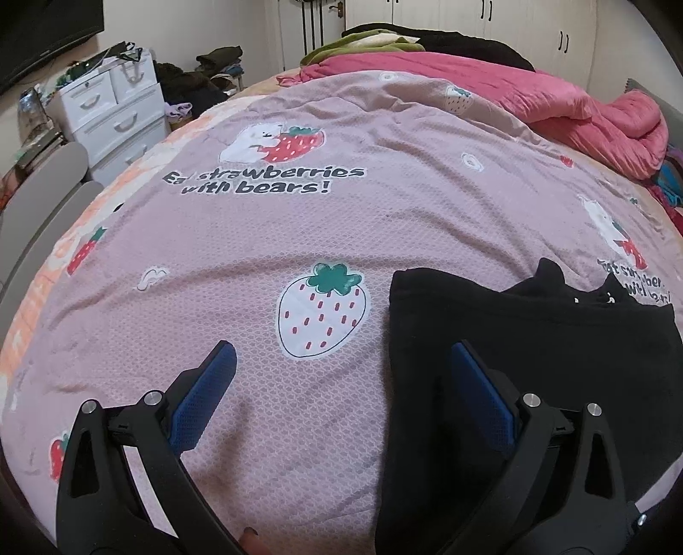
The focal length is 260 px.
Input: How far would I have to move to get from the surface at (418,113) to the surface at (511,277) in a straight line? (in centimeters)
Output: 33.1
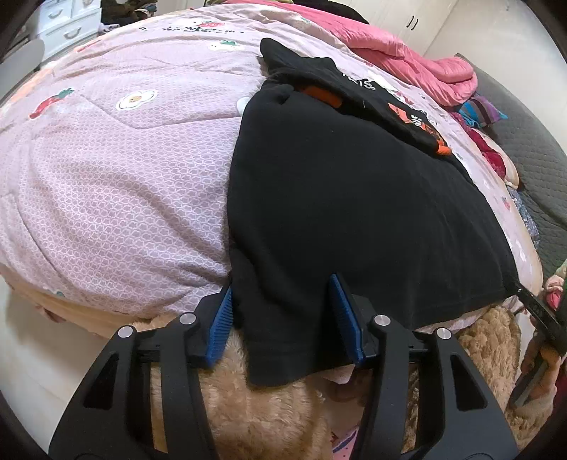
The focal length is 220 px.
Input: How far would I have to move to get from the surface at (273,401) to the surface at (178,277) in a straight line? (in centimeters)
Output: 7.7
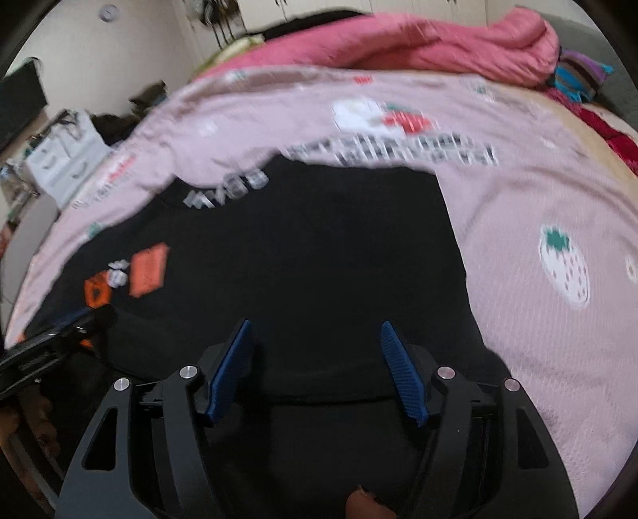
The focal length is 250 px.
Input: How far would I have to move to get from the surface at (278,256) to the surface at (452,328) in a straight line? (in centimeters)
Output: 11.2
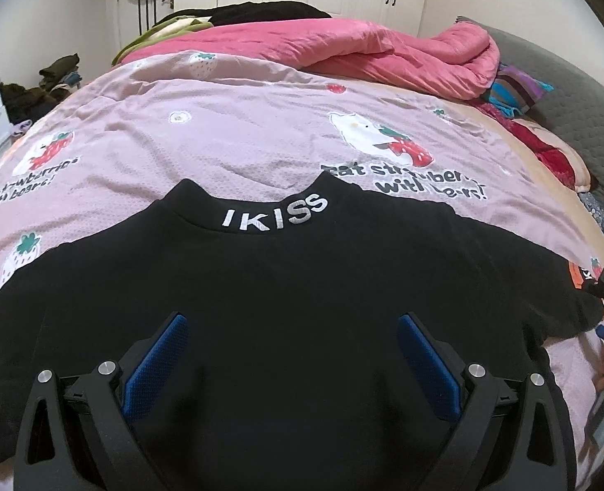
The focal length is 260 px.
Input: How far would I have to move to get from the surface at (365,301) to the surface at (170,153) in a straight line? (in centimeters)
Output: 24.5
